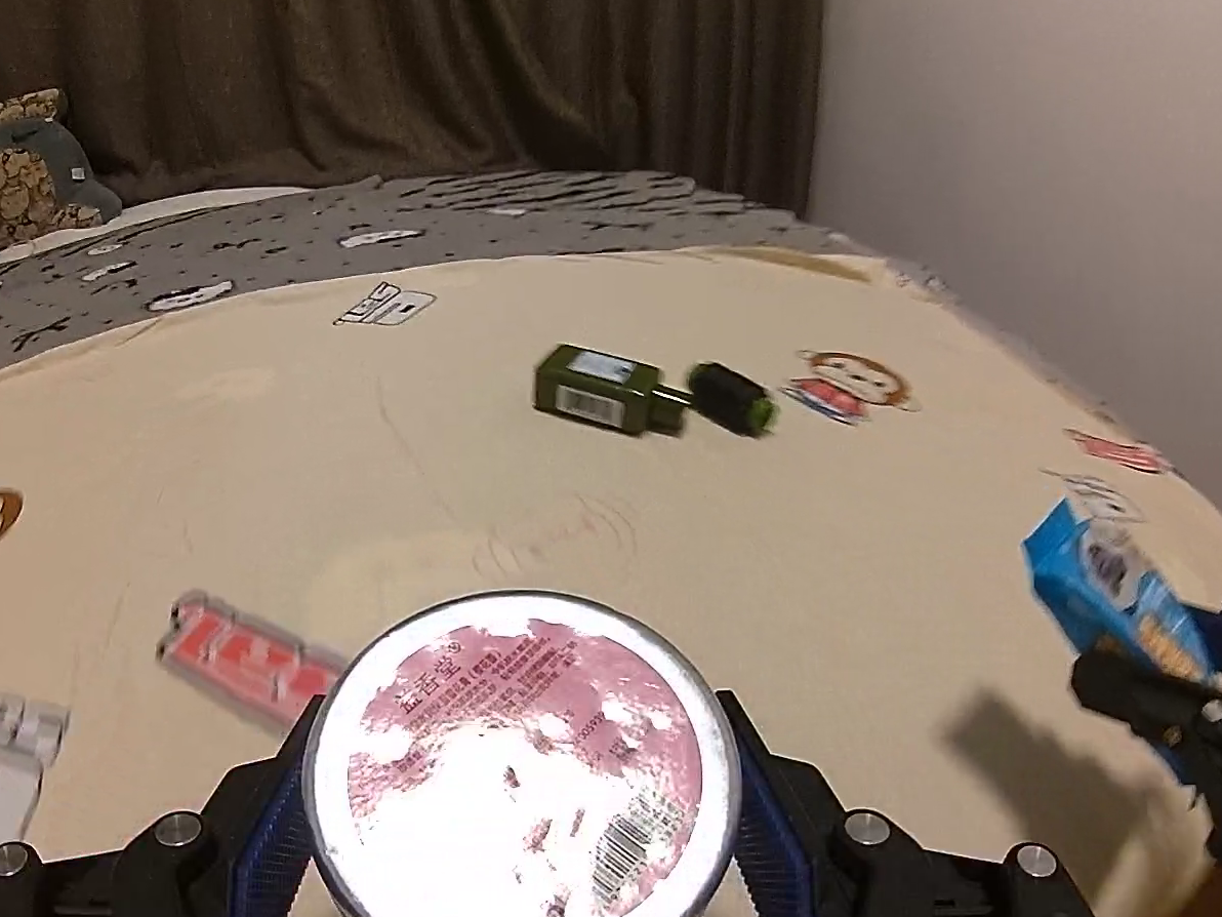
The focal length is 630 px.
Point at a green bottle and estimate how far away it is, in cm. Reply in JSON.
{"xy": [602, 388], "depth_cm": 31.6}
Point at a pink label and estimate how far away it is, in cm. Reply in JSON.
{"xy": [520, 796], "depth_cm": 8.5}
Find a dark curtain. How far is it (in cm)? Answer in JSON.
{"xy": [371, 27], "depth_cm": 107.0}
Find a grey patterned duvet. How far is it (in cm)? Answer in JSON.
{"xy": [12, 314], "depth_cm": 57.8}
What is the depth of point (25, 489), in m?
0.30
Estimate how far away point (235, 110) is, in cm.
112.7
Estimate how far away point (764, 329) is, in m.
0.45
